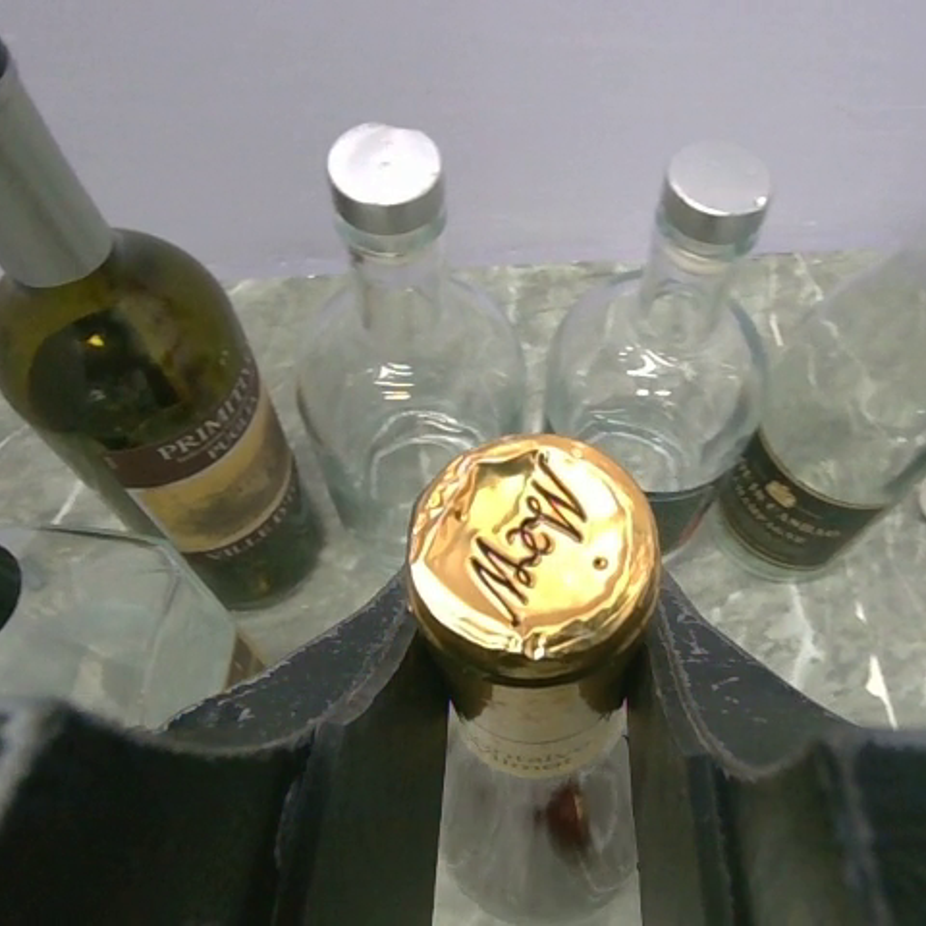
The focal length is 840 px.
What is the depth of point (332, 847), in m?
0.071
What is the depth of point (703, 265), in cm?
26.7
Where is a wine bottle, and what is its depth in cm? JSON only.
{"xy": [118, 352], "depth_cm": 24.5}
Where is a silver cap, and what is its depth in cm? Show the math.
Location: (714, 197)
Endpoints: (666, 180), (766, 205)
Span in the image = sqrt((766 - 666)^2 + (205 - 180)^2) = 103 px
True span ≈ 3.0 cm
Distance from the camera = focal length * true span / span in the image = 840 * 3.0 / 103 = 24.5 cm
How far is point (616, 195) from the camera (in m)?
0.500
